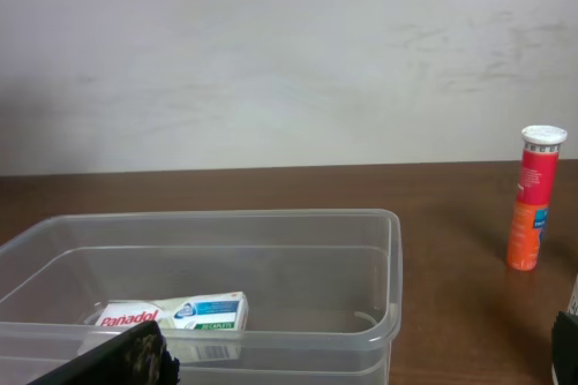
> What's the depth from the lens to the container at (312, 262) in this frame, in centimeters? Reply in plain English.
The distance from the camera to the container at (312, 262) is 32.0 cm.
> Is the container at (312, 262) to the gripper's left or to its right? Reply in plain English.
The container at (312, 262) lies to the gripper's left.
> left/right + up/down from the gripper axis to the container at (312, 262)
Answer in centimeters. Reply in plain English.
The alignment correction needed for the container at (312, 262) in the gripper's own frame is 2.8 cm left and 10.7 cm down.
